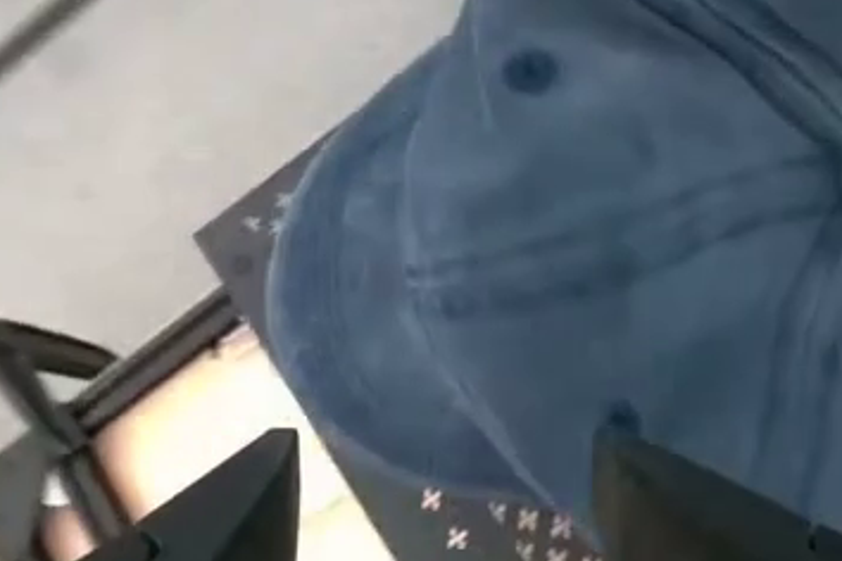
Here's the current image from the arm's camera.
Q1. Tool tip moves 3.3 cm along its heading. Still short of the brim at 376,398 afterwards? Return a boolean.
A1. true

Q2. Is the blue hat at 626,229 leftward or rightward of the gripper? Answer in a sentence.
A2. To reach the blue hat at 626,229, the hand has to go right.

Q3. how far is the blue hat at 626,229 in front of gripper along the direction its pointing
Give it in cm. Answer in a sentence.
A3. The remaining forward travel before the fingers are even with the blue hat at 626,229 is 4.9 cm.

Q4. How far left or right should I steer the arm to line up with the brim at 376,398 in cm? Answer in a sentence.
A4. Lining my fingers up with the brim at 376,398 takes a sideways move of 0.9 cm left.

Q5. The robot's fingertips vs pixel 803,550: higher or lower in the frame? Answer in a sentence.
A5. The robot's fingertips are higher in the frame.

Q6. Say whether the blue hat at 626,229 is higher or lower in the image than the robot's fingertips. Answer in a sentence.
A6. In the image, the blue hat at 626,229 appears higher than the robot's fingertips.

